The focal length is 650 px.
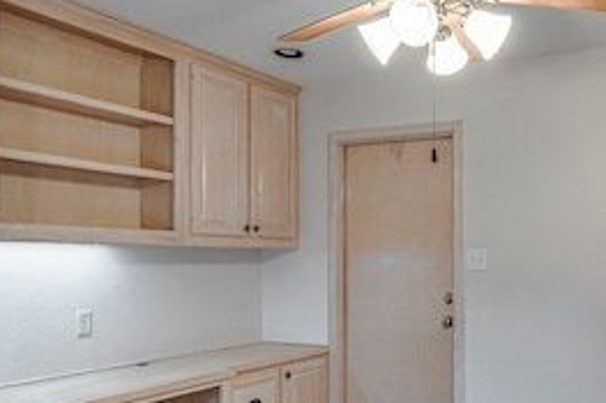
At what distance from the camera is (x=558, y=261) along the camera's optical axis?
10.8 ft

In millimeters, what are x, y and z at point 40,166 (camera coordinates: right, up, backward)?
(-1139, 138, -3424)

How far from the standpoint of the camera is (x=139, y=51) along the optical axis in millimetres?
3694

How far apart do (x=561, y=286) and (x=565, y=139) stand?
791 mm

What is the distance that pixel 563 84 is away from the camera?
3342mm

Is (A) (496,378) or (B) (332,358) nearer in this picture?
(A) (496,378)

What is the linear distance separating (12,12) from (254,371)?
6.39 ft

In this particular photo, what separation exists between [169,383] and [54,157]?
1096 millimetres

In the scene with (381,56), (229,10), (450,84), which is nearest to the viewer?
(381,56)

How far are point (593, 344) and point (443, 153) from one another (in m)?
1.42

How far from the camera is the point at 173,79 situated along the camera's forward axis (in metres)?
3.67

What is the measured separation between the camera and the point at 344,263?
4.22 metres

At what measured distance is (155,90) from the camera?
3.75m

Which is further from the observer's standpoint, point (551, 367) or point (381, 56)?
point (551, 367)

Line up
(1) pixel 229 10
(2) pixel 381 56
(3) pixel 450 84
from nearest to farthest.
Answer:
(2) pixel 381 56 < (1) pixel 229 10 < (3) pixel 450 84

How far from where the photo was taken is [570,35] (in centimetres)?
311

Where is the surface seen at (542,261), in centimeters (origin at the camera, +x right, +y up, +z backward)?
(129, -32, -333)

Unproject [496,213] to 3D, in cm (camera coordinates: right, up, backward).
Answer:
(108, -6, -352)

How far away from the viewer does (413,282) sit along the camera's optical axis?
3925 millimetres

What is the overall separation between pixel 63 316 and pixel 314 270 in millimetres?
1447

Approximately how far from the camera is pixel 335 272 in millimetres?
4175

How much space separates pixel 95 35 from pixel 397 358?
2.32 meters

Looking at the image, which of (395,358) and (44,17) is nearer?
(44,17)
